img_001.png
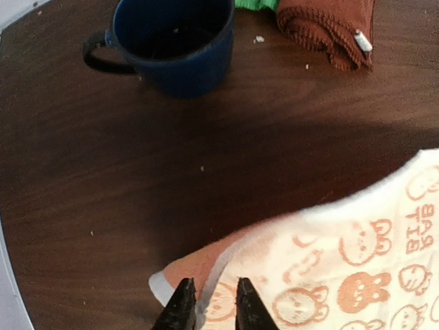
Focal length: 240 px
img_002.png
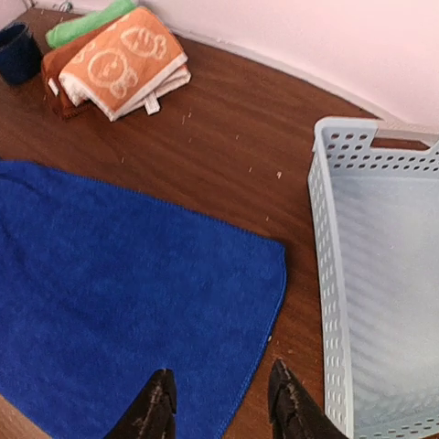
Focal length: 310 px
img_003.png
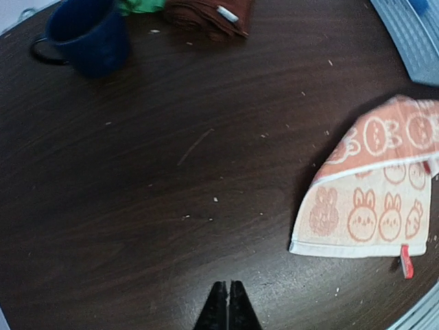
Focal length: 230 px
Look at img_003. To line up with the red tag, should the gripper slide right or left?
Right.

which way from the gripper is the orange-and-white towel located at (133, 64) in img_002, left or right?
Left.

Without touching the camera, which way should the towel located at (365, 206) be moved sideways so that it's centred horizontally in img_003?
Left.

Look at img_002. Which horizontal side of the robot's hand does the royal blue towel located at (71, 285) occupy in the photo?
Left.

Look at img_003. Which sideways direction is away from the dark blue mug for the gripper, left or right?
Right.

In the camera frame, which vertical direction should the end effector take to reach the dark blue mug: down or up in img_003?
Up.

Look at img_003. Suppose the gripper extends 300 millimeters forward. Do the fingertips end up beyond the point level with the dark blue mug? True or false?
True.

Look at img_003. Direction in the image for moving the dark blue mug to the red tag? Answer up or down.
Down.

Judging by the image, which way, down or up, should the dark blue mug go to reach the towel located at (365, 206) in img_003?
Down.

